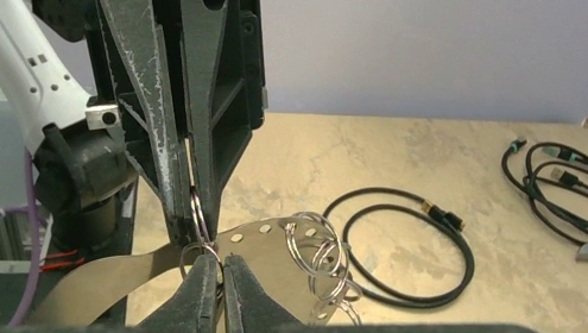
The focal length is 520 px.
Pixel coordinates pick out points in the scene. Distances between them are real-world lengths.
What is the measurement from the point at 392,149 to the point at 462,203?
12.3cm

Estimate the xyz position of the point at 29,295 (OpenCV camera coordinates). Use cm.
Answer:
(-24.2, 11.8, 44.7)

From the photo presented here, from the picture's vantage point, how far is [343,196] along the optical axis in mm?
653

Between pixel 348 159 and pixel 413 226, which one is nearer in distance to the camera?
pixel 413 226

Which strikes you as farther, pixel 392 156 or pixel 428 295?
pixel 392 156

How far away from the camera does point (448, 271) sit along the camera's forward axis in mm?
591

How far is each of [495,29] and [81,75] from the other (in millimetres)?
605

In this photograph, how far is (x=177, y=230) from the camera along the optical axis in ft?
0.495

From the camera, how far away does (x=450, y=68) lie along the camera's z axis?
823 millimetres

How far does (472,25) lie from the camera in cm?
78.4

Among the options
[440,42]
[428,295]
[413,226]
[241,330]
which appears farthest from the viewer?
[440,42]

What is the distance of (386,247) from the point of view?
0.601 metres

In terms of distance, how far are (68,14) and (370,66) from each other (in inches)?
21.80

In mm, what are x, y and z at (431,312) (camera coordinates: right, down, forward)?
(136, 146, 544)

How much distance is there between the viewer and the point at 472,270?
1.945 feet

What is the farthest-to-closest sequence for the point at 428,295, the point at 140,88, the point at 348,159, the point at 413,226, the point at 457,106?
1. the point at 457,106
2. the point at 348,159
3. the point at 413,226
4. the point at 428,295
5. the point at 140,88

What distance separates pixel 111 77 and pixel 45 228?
370 millimetres

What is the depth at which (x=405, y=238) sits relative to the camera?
0.618 m

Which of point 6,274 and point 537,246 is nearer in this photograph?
point 6,274

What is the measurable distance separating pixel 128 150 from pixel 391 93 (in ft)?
2.196

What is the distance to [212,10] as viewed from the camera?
0.560 ft

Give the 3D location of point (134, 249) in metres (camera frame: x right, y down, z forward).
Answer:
(-0.170, 0.088, 0.534)

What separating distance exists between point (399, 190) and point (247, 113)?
490mm
